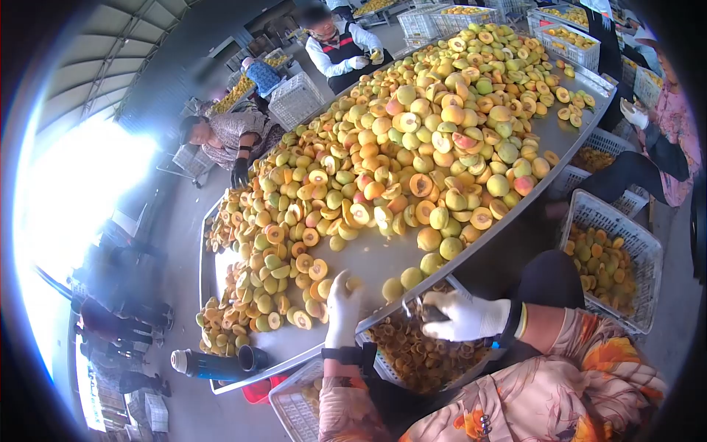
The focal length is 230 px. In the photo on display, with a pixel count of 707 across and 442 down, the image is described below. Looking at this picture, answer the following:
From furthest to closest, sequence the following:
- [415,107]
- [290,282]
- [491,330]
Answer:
[290,282], [415,107], [491,330]

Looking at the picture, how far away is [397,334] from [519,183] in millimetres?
589

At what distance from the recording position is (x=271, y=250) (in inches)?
29.52

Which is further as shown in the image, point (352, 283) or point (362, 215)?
point (362, 215)

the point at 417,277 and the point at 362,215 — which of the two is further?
the point at 362,215

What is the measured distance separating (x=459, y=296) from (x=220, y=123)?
1.387 meters

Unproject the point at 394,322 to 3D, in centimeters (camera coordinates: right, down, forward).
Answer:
(10.3, 31.9, 72.1)

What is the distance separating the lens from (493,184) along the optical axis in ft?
1.679

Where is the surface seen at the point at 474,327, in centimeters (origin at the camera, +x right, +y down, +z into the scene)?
(16.3, 14.6, 28.3)

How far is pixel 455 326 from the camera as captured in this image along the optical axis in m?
0.295

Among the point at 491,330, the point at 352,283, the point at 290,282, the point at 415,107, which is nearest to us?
the point at 491,330

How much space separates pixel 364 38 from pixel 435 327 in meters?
1.625

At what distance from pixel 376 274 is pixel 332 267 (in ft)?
0.472

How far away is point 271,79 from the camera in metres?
2.511

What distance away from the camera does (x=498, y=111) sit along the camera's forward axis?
0.512 m

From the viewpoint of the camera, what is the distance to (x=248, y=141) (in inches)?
38.71

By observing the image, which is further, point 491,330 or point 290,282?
point 290,282

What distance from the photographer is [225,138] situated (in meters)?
1.140

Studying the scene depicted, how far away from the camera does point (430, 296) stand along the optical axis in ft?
1.115

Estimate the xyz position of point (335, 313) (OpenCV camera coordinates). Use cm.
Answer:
(-5.9, 17.5, 44.2)

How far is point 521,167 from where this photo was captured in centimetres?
46.8

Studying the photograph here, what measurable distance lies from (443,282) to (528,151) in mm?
491

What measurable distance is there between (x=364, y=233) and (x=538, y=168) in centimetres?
54.0
